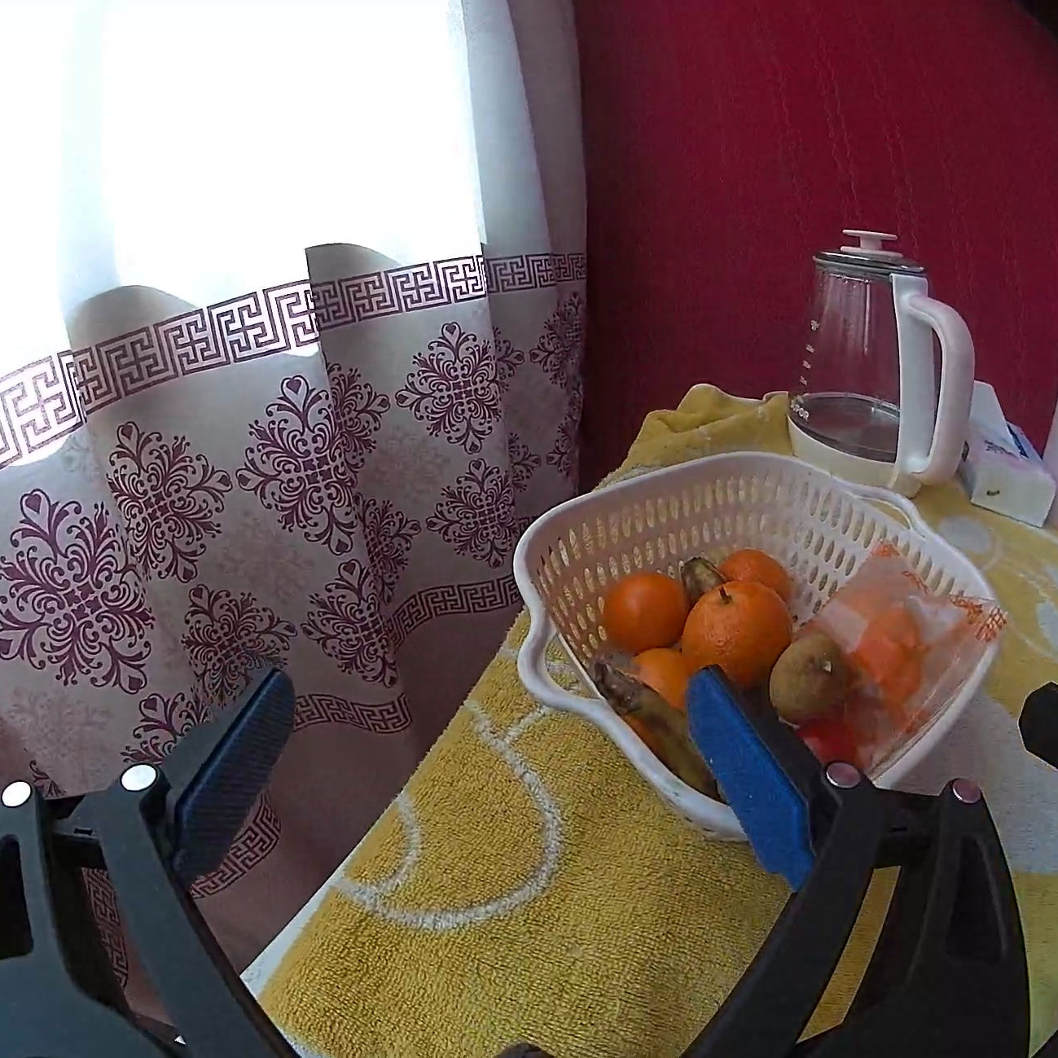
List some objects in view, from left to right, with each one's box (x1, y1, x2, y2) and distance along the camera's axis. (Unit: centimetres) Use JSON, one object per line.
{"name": "white plastic basket", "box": [513, 453, 997, 840], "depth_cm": 20.4}
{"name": "banana", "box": [593, 660, 722, 800], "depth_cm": 12.3}
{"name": "orange fruit", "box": [601, 571, 687, 654], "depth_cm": 19.5}
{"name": "orange fruit", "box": [630, 648, 693, 711], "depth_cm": 16.9}
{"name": "orange fruit", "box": [682, 582, 792, 691], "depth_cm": 14.6}
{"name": "orange fruit", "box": [717, 549, 792, 601], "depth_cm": 21.0}
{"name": "brown kiwi", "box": [769, 632, 852, 724], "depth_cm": 12.3}
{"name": "red tomato", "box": [796, 718, 858, 765], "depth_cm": 11.7}

